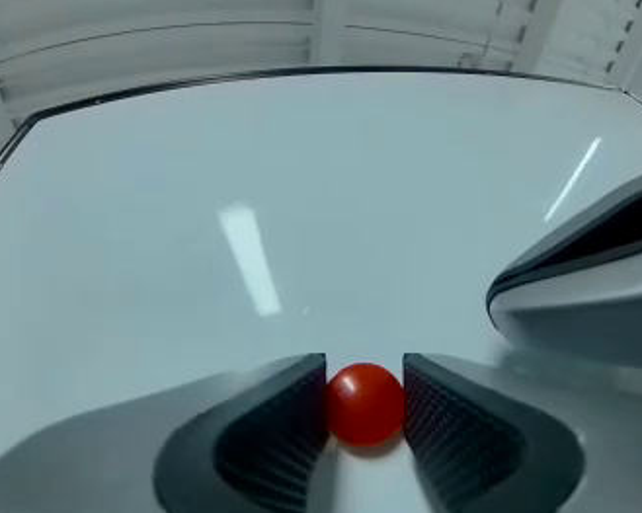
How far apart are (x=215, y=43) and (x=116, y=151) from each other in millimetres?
1322

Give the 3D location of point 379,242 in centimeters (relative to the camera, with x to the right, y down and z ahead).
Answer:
(3.1, -0.7, 15.5)

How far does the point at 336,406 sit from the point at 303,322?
0.038 metres

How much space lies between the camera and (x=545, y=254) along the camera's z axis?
89 millimetres

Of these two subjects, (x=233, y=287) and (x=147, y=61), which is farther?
(x=147, y=61)

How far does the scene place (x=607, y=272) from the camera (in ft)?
0.210

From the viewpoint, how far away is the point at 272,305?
13.4 centimetres

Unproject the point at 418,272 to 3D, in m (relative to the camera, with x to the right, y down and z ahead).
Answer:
(0.049, 0.009, 0.144)

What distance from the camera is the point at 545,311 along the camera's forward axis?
7.7 centimetres

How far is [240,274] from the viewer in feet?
0.469

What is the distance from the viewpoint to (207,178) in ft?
0.607

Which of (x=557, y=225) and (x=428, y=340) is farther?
(x=557, y=225)

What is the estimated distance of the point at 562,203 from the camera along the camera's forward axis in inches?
6.94

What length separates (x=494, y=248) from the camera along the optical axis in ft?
0.498

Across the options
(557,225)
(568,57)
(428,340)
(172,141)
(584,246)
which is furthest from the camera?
(568,57)

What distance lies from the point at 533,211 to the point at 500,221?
3.4 centimetres

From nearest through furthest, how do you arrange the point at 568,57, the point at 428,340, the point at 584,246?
the point at 584,246
the point at 428,340
the point at 568,57

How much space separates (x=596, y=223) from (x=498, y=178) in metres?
0.129

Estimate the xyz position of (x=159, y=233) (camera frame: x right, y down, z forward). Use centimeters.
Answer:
(-9.0, -1.1, 15.7)

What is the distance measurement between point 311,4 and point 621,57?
3193 mm

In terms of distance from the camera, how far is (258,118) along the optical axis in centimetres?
23.6

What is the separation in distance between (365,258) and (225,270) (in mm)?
69

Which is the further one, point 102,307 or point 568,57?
point 568,57
